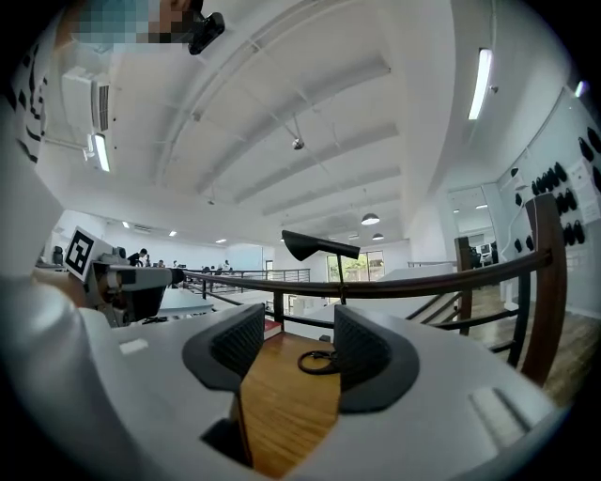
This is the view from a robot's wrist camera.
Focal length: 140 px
Determine whether pixel [295, 186] is positioned at a distance of less than 2 m from the camera. (Y/N) N.
How long would a straight line from pixel [282, 208] to pixel [295, 186] be? About 1.37 m.
Compute the norm of the vector from pixel [196, 298] to pixel [199, 149]. About 3.33 m.
Pixel [282, 208] and pixel [199, 149]: which of them is farther from the lens? Pixel [282, 208].
From this vantage point, how far off is pixel [224, 197]? About 5.03 m.
Less than 0.7 m between the lens and pixel [352, 250]? (Y/N) Y.
Which is farther out, pixel [196, 298] or pixel [371, 140]? Pixel [371, 140].
